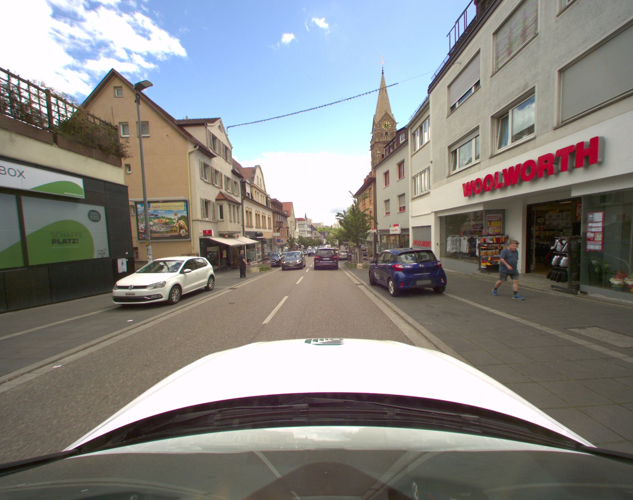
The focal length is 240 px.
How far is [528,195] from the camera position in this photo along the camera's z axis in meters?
8.12

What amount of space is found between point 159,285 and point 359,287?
680 cm

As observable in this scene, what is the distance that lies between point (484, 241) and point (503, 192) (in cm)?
210

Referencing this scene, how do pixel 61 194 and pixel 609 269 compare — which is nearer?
pixel 609 269

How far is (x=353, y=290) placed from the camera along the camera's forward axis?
8.72 metres

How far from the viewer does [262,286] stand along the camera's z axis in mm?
10671

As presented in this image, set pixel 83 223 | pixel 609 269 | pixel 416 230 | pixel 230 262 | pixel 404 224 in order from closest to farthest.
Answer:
1. pixel 609 269
2. pixel 83 223
3. pixel 416 230
4. pixel 404 224
5. pixel 230 262

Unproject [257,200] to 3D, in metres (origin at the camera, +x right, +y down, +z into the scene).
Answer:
(-9.00, -6.70, 33.44)

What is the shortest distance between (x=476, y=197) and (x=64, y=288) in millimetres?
15510

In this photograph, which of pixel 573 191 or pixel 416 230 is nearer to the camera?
pixel 573 191

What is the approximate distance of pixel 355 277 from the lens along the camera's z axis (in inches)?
510

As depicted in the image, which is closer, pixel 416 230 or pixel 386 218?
pixel 416 230

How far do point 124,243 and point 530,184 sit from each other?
50.8 feet

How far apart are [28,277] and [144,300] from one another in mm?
3702

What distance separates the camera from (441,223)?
532 inches

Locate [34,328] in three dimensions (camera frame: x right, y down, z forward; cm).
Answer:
(-624, 171, 515)

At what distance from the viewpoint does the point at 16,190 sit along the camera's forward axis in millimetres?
6793

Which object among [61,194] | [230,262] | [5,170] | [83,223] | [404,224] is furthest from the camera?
[230,262]

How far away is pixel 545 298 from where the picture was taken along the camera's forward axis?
19.2ft

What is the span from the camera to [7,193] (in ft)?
21.7

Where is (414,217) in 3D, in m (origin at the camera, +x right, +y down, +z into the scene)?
(6.78, -2.25, 17.12)

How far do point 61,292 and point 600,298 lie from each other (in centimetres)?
1545

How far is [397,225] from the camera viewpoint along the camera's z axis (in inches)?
786
